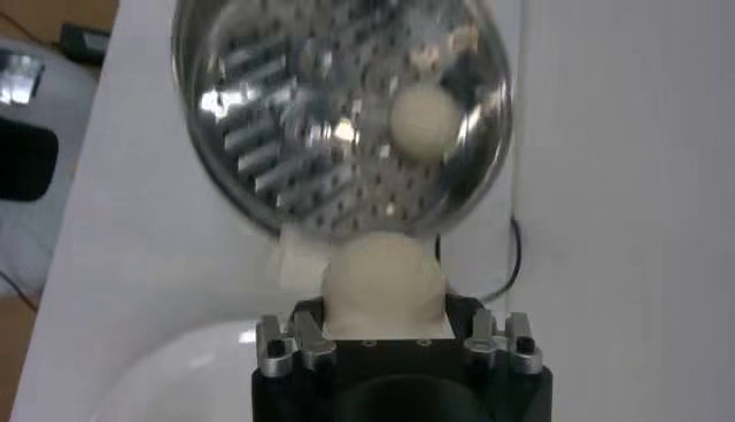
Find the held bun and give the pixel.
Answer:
(383, 284)

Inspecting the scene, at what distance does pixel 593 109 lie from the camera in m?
0.677

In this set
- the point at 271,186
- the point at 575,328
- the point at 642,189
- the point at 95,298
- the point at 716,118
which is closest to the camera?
the point at 271,186

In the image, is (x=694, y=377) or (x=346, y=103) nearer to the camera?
(x=346, y=103)

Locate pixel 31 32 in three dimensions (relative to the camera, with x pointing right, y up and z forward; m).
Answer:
(-0.963, 0.526, 1.067)

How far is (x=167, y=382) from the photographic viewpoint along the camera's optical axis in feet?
1.380

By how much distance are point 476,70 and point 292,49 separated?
19.0cm

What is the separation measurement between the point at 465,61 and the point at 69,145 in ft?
2.973

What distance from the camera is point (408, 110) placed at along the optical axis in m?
0.373

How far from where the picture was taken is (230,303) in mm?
461

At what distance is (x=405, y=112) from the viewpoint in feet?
1.224

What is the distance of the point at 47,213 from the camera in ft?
2.713

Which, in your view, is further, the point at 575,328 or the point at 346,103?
the point at 575,328

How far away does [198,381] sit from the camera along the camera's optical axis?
432mm

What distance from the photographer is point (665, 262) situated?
2.255 feet

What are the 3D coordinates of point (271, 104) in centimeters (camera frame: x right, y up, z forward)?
(-9.6, 10.9, 36.4)

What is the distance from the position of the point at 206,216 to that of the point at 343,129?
0.702 feet

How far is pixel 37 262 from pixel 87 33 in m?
0.670
